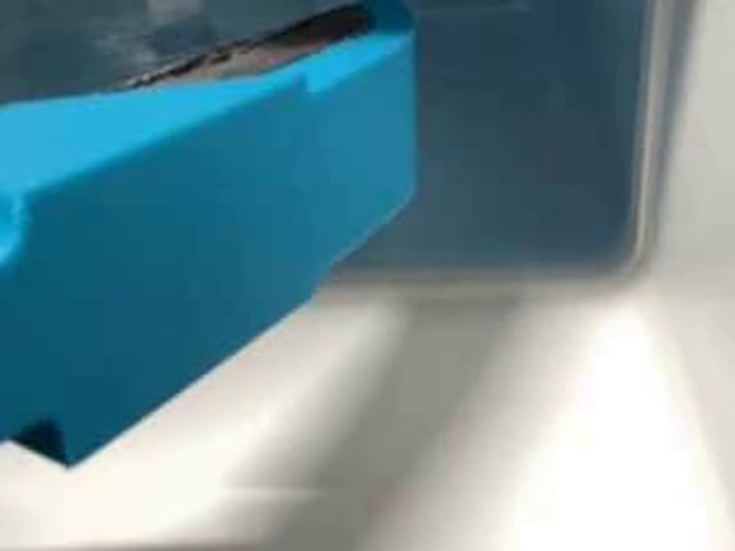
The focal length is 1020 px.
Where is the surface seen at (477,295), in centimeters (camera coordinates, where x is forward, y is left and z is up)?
(20.0, -2.2, -0.4)

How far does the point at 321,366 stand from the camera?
18.9 cm

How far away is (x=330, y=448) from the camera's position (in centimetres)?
17.3

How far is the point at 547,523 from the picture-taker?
0.16m

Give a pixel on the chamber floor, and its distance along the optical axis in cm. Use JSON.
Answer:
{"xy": [467, 462], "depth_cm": 16.7}

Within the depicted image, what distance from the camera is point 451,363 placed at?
0.19 metres

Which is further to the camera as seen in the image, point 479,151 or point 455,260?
point 479,151

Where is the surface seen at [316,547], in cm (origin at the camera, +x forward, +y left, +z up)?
(15.8, 0.7, -4.1)

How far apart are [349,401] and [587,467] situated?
0.04 meters

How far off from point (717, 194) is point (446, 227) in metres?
0.08

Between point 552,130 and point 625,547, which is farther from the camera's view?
point 552,130

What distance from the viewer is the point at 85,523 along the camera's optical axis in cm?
16.6

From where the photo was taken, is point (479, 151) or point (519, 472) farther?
point (479, 151)

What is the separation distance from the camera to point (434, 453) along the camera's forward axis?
0.17 meters

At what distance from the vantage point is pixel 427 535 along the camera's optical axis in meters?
0.16

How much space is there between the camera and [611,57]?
20.8 centimetres

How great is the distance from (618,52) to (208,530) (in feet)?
0.39

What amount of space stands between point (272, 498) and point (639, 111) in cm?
9.4
